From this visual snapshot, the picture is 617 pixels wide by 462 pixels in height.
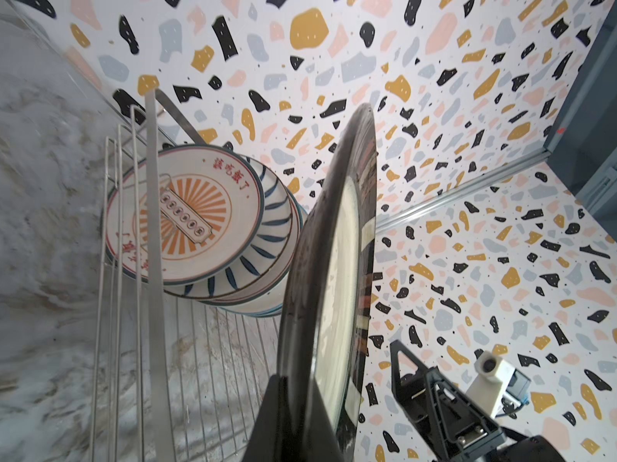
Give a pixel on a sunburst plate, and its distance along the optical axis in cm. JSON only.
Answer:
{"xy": [184, 216], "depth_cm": 29.9}

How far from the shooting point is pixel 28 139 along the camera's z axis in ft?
0.792

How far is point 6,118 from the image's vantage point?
23.0 cm

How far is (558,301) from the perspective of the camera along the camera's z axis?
0.751 m

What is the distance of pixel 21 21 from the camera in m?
0.292

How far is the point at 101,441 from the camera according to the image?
7.77 inches

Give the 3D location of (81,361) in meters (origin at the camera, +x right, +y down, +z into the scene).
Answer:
(-0.199, 0.107, 0.208)

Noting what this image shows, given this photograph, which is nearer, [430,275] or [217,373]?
[217,373]

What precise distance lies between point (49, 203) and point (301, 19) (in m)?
0.425

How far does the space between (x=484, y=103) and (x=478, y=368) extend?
2.006 ft

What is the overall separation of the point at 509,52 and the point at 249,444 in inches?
31.99

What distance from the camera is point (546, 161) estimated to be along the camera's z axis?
909 millimetres

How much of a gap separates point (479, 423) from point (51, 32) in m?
0.695

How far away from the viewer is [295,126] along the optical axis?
0.568 meters

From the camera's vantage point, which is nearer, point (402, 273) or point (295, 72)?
point (295, 72)

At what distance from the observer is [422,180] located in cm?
84.4

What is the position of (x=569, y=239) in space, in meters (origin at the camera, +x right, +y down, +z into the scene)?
(0.751, 0.024, 0.810)

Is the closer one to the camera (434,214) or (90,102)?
(90,102)
